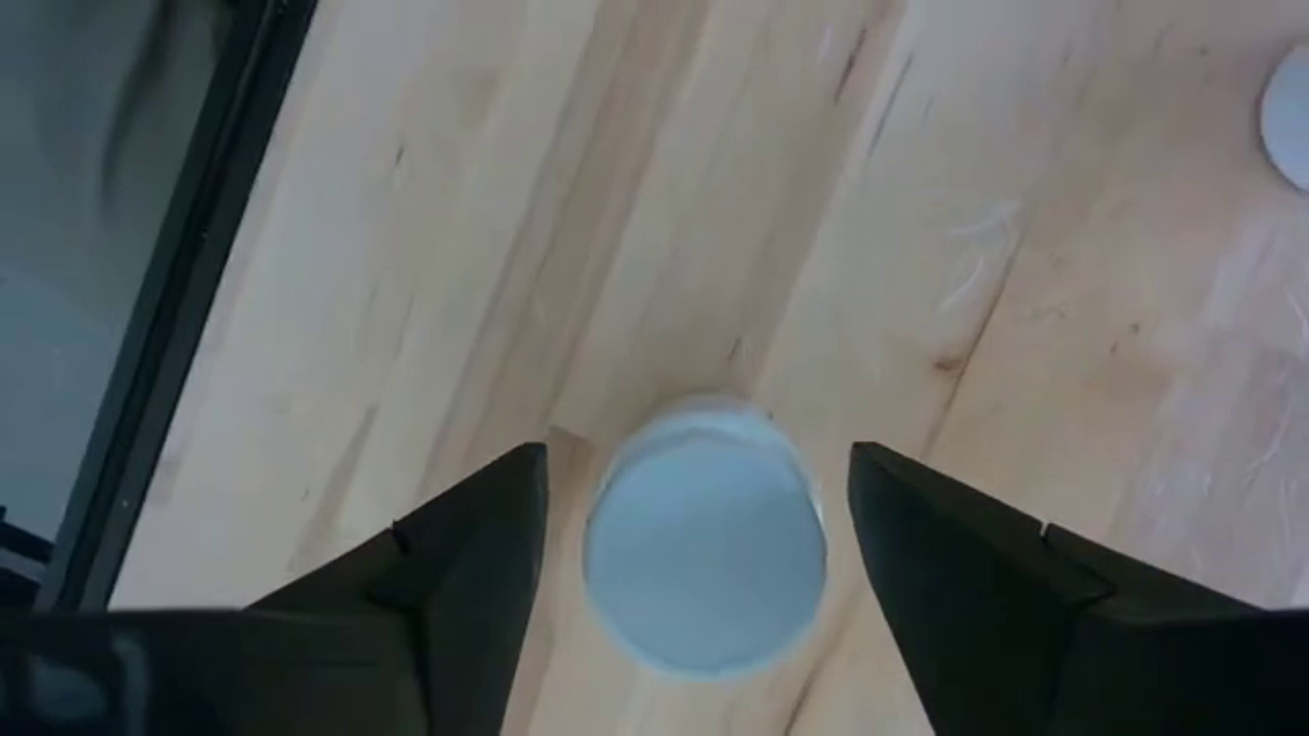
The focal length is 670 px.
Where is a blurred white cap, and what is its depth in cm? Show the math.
Pixel: (704, 561)
Opposite edges: (585, 538), (825, 538)
Size in pixels = 825 - 585 = 240 px
Physical size ≈ 3.6 cm
Distance from the camera = focal length × physical size / size in pixels = 670 × 3.6 / 240 = 10.1 cm
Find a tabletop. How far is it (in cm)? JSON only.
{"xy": [1064, 307], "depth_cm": 16.2}
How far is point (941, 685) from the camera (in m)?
0.082
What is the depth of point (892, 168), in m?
0.167
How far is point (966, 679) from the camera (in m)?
0.077
